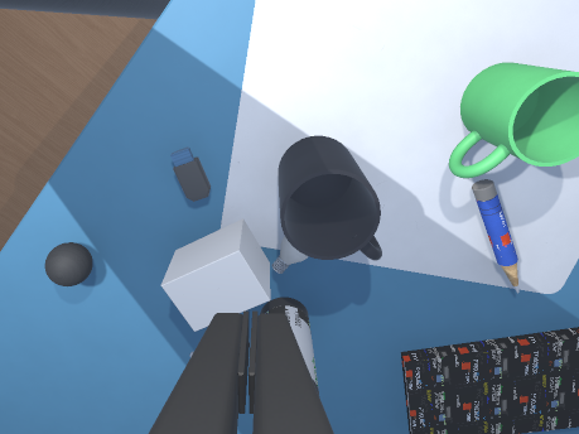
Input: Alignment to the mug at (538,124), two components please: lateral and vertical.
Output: Go 22.8 centimetres right and 0.8 centimetres up.
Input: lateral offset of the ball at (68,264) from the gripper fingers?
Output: Should be 18.3 centimetres left.
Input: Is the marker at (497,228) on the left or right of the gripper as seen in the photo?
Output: Right!
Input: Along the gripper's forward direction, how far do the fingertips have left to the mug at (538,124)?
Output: Something like 25.4 centimetres.
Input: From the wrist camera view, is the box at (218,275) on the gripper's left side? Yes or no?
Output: yes
